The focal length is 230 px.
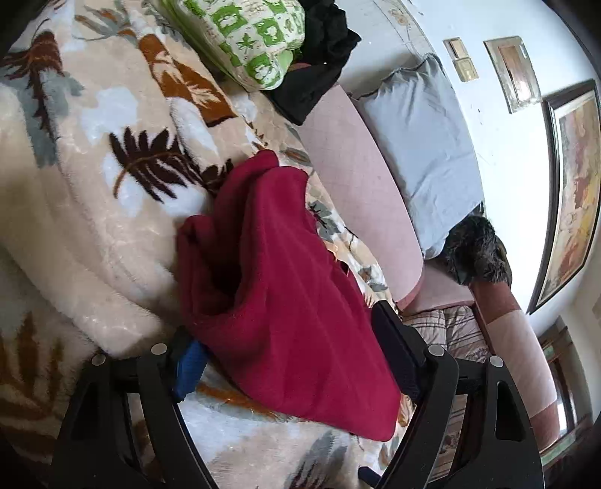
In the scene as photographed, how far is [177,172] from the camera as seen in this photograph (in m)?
0.15

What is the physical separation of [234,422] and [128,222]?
4.88 inches

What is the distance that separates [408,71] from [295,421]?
0.79 meters

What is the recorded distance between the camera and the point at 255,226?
0.454 ft

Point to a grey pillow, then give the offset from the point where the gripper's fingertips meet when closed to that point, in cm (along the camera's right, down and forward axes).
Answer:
[420,143], offset (35.3, -33.1, 42.1)

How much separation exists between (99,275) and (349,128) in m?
0.49

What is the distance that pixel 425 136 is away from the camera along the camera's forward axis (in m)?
0.54

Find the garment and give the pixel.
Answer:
(285,301)

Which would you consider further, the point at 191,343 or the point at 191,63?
the point at 191,63

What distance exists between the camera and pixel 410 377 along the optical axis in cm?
7.0

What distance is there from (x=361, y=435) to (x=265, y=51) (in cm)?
49.1

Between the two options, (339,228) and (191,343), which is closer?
(191,343)

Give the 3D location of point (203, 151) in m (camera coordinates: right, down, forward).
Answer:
(-0.082, -0.082, 0.177)

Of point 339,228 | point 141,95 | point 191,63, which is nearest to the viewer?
point 141,95

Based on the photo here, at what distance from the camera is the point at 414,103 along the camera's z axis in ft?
1.62

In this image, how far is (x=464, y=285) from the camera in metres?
0.77

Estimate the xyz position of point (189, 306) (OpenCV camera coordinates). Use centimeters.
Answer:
(-5.3, 2.9, 10.1)

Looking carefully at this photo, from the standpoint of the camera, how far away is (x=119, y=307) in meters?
0.07

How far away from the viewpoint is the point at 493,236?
0.70m
